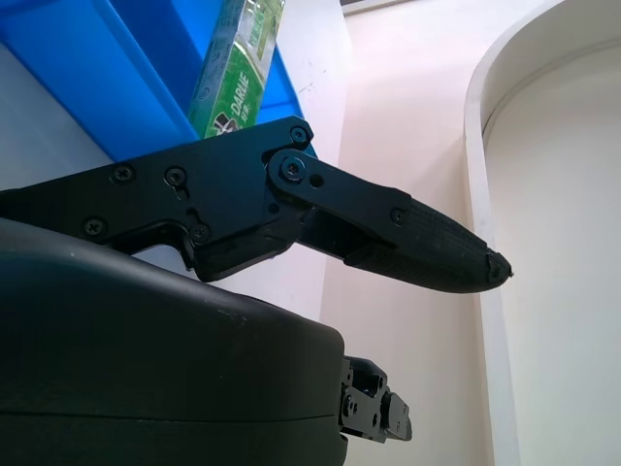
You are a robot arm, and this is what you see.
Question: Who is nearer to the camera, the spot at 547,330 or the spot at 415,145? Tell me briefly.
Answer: Looks like the spot at 547,330.

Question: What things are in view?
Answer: A black robot gripper, a blue bin, a green Darlie box and a curved white rim are in view.

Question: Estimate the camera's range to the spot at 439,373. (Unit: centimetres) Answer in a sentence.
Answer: I'd say 72.4 cm.

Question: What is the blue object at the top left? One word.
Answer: Bin

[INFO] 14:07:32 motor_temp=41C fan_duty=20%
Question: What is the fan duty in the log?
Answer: The fan duty is 20%.

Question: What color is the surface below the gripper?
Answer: White or off-white

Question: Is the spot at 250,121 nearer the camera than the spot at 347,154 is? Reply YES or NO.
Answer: YES

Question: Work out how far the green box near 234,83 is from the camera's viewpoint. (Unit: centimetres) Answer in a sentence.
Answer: I'd estimate 23.5 cm.

